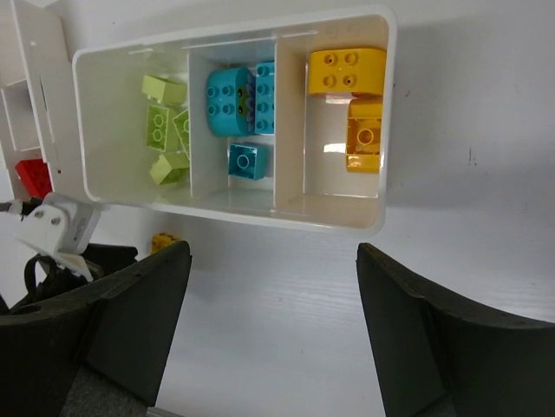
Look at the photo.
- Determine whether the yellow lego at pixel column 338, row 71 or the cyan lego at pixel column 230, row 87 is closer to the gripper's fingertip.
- the yellow lego
